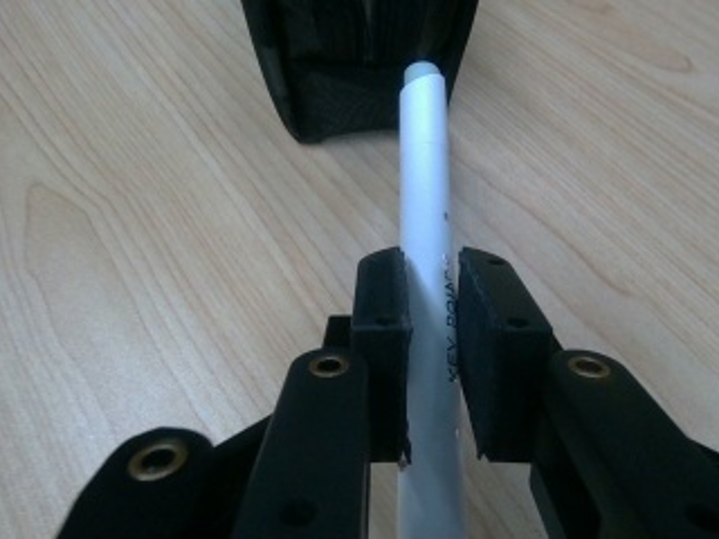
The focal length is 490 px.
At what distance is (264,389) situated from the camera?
5.27 inches

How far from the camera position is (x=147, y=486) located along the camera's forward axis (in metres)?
0.056

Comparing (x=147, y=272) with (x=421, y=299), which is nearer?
(x=421, y=299)

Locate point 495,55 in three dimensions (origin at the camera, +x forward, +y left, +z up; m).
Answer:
(0.188, -0.053, 0.084)

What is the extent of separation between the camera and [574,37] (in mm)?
191

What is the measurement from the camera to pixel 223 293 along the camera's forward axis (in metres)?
0.147

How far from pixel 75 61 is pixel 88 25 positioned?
21mm

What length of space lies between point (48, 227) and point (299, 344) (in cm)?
9.3

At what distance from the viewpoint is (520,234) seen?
152 mm

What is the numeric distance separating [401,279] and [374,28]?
0.256 ft

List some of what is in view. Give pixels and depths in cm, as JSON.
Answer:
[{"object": "pen", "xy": [428, 178], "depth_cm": 11.8}]

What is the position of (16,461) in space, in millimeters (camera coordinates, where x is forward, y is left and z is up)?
(128, 88, -49)

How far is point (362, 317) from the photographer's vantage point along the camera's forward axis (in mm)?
80

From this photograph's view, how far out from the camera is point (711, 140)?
16.5 cm

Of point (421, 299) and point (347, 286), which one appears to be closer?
point (421, 299)

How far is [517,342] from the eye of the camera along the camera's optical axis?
0.073 meters

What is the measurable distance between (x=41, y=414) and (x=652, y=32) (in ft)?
0.823

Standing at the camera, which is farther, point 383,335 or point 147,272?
point 147,272
